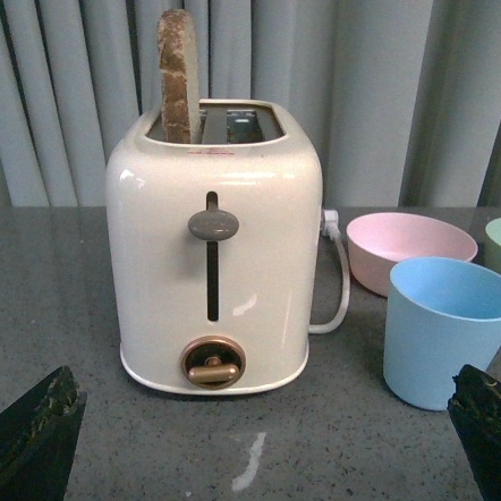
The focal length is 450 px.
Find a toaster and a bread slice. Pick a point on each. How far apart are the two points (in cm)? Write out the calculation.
Toaster: at (213, 220), depth ≈ 21.0 cm
Bread slice: at (176, 27), depth ≈ 27.8 cm
Offset across the image ≈ 13.0 cm
Depth offset = 27.8 - 21.0 = 6.8 cm
Total distance = √(offset across the image² + depth offset²) = √(13.0² + 6.8²) = 14.7 cm
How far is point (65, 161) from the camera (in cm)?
58.4
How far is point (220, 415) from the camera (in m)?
0.29
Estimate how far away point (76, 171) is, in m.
0.59
